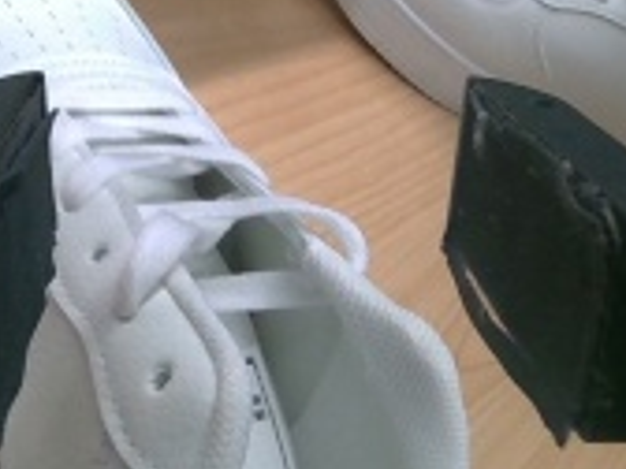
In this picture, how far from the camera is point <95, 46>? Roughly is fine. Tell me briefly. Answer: Point <95, 46> has a depth from the camera of 21 centimeters.
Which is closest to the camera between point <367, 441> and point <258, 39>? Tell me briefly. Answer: Looking at point <367, 441> and point <258, 39>, the camera sits closer to point <367, 441>.
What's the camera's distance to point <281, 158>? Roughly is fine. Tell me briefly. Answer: Seen from the camera, point <281, 158> lies at a depth of 33 centimeters.
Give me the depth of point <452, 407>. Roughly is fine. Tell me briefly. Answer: Point <452, 407> sits 16 centimeters from the camera.
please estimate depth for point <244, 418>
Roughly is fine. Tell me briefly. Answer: Looking through the camera, point <244, 418> is about 12 centimeters away.
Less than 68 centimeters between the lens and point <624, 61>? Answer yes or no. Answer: yes
